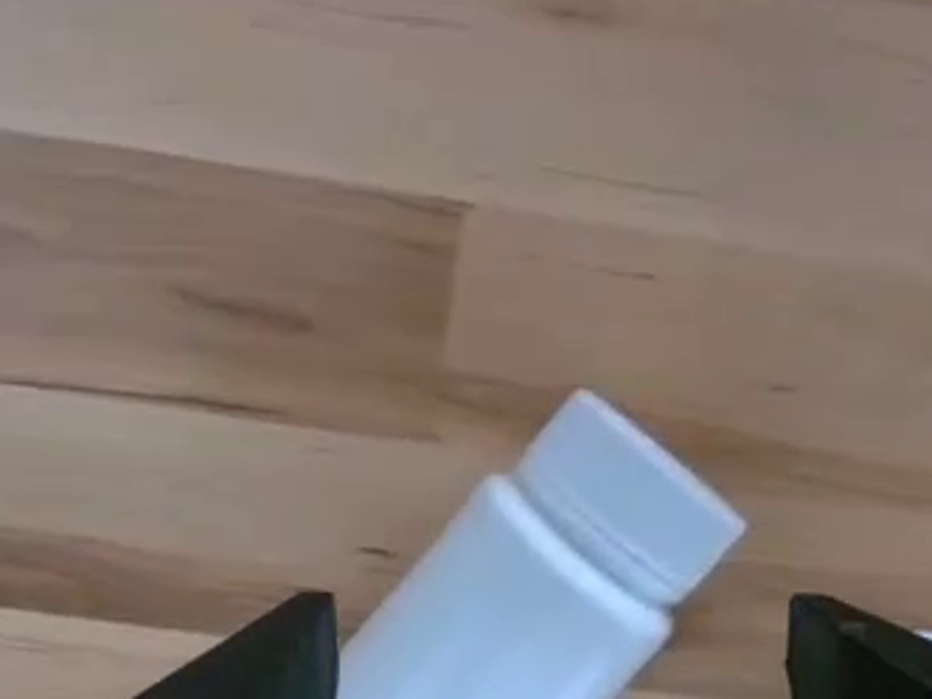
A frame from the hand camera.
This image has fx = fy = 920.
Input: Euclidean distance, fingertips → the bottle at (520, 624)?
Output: 0.035 metres
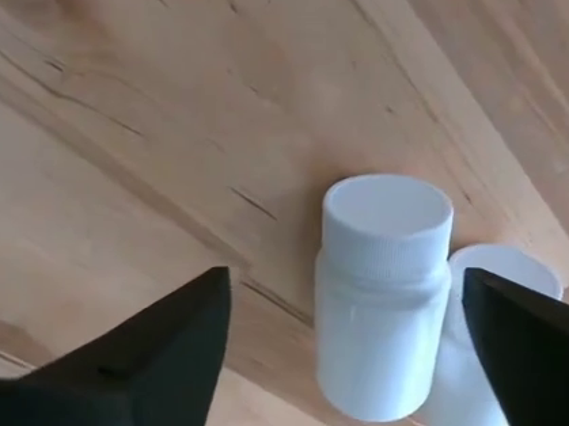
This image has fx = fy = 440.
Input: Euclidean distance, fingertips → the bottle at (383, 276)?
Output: 0.010 metres
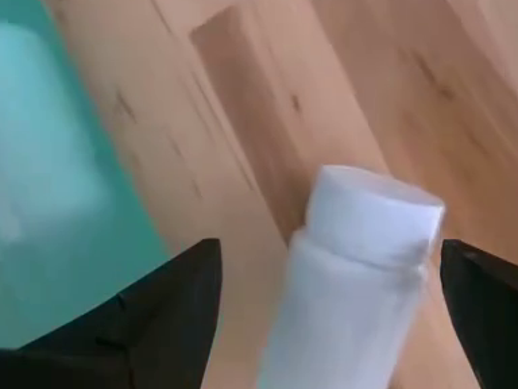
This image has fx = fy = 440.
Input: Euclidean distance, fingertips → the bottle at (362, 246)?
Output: 0.006 metres
